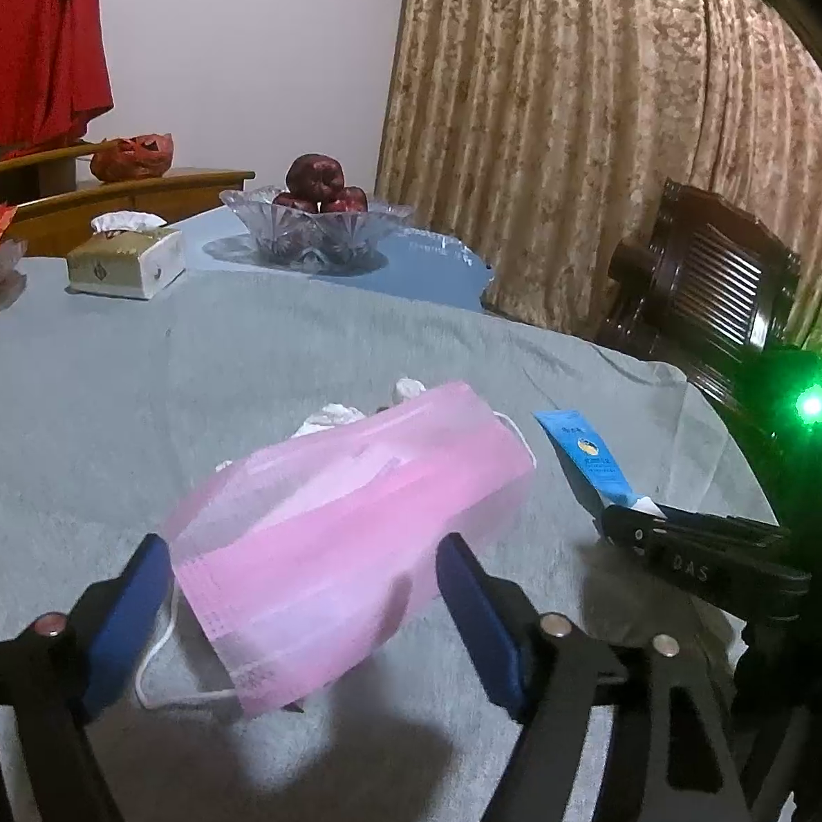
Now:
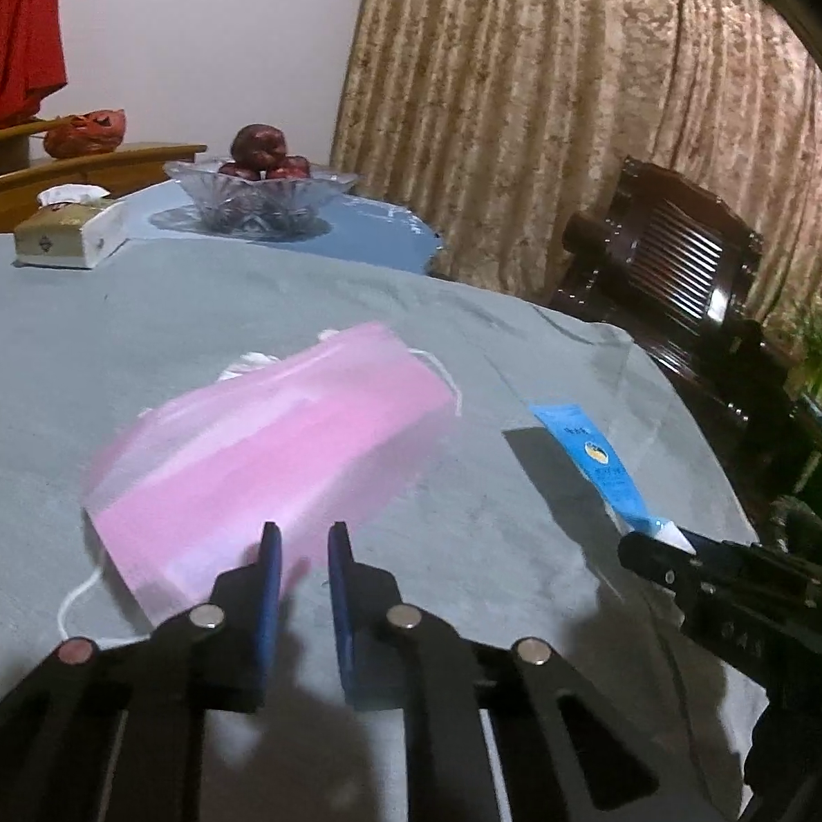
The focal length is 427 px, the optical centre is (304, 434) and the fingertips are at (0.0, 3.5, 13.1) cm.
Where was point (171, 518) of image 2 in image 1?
[264, 576]
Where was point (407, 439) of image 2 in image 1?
[492, 501]
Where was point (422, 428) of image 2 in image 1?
[505, 491]
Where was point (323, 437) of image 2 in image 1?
[416, 499]
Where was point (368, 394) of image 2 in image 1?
[457, 457]
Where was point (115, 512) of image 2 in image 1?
[201, 569]
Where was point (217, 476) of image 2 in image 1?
[313, 534]
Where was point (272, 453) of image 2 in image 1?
[368, 513]
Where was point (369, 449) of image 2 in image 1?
[459, 512]
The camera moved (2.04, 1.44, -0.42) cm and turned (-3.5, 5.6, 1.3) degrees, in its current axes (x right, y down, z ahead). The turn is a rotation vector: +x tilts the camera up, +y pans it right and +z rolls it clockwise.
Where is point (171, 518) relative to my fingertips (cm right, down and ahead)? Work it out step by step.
Match in image 1: (264, 576)
Lens distortion: too large to triangulate
Depth ≈ 14.1 cm
Right of the camera ≈ -4.6 cm
Down from the camera ≈ 2.9 cm
Offset = (right, down, depth) − fingertips = (-4.6, 2.9, 14.1) − (0.0, 3.5, 13.1) = (-4.6, -0.6, 1.0) cm
Between the fingers? maybe
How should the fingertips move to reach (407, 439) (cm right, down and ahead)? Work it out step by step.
Match in image 1: (492, 501)
Lens distortion: too large to triangulate
Depth ≈ 19.2 cm
Right of the camera = (x − centre x) × depth / focal length = (407 − 304) × 19.2 / 427 = 4.6 cm
Down from the camera = (y − centre y) × depth / focal length = (439 − 434) × 19.2 / 427 = 0.2 cm
Offset = (right, down, depth) − fingertips = (4.6, 0.2, 19.2) − (0.0, 3.5, 13.1) = (4.6, -3.3, 6.1) cm
Between the fingers? no
